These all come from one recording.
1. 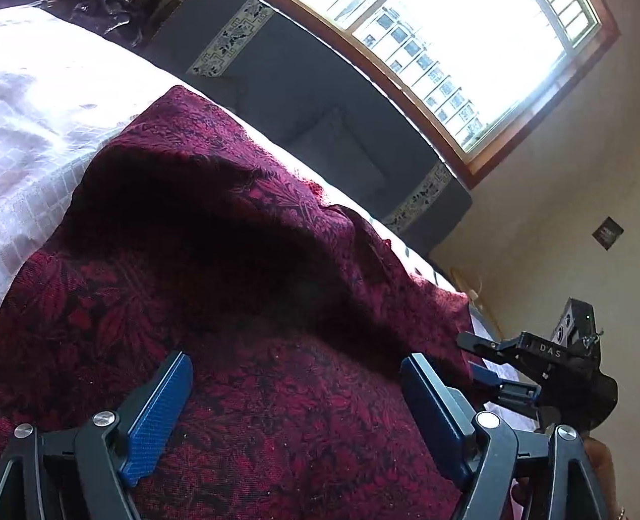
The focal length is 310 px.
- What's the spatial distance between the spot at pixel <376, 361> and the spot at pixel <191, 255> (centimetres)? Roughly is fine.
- 14 cm
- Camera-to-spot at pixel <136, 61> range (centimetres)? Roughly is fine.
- 29 cm
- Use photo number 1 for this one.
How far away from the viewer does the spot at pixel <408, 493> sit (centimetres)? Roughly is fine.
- 13 cm
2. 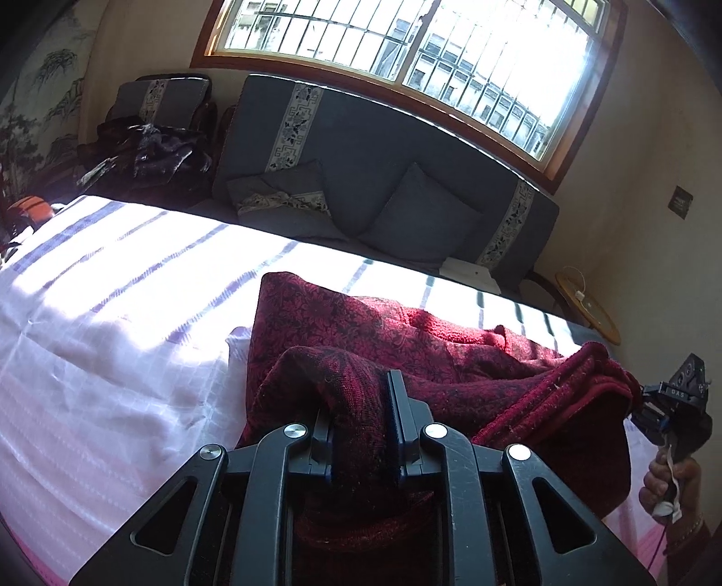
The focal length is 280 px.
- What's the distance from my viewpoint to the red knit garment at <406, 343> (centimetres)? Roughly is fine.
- 24 cm
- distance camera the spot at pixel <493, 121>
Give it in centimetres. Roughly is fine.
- 114 cm
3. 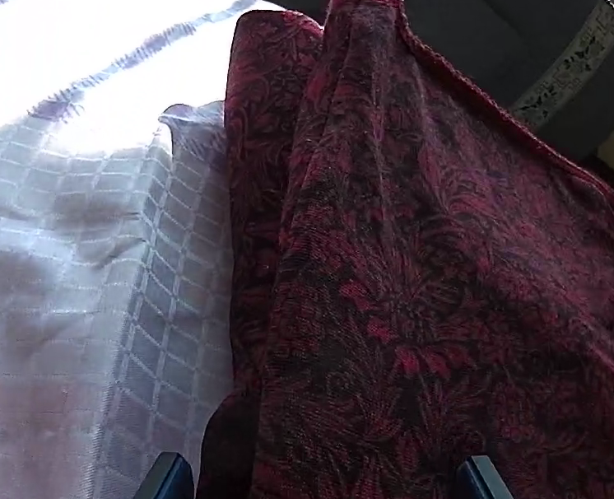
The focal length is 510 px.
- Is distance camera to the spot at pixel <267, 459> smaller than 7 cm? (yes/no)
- No
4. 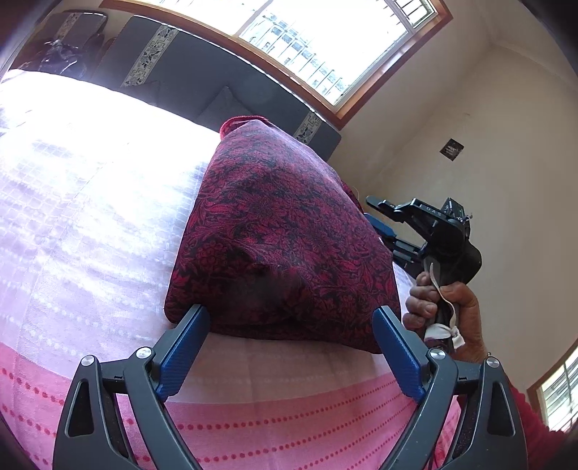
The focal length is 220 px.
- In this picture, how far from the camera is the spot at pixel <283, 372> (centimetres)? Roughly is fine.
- 15 cm
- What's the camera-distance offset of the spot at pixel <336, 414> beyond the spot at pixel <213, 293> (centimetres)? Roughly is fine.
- 3 cm
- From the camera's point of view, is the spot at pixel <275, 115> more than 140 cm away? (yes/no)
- No
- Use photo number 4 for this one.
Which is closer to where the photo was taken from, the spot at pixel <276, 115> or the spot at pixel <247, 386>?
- The spot at pixel <247, 386>
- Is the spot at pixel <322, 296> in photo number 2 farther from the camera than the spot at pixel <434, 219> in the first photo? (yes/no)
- No
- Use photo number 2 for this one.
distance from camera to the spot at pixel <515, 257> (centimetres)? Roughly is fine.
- 119 cm
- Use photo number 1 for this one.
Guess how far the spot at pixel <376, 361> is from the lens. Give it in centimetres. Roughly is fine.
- 21 cm
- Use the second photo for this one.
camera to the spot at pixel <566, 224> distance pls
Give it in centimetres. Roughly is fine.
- 125 cm
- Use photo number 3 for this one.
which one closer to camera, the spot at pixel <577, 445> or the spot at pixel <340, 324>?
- The spot at pixel <340, 324>
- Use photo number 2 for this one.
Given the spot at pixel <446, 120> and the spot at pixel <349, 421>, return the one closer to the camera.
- The spot at pixel <349, 421>
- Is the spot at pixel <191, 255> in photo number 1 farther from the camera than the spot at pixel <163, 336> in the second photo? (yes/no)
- No
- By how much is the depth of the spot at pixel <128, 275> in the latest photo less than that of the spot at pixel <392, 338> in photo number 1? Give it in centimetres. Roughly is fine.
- 11 cm
